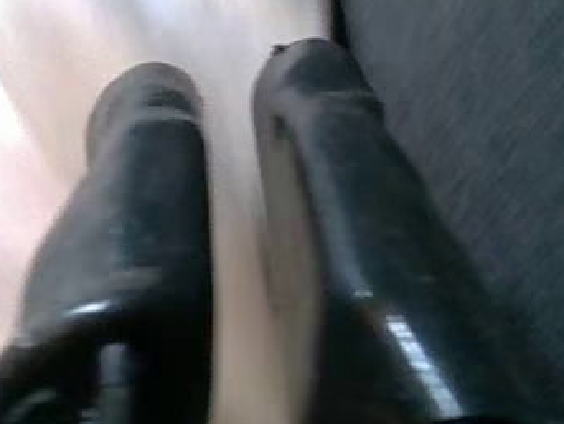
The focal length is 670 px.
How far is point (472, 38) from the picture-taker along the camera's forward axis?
0.516 feet

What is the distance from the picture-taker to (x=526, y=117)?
144 mm

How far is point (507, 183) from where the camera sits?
0.152 metres

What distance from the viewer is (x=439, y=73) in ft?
0.561

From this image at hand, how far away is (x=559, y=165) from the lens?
138 mm

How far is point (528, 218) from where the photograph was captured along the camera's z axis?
14.7 centimetres

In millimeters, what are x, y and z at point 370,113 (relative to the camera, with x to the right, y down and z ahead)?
(11, -13, 86)

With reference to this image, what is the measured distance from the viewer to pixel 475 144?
16.0 cm

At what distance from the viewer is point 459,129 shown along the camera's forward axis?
6.49 inches

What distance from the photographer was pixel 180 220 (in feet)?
0.207
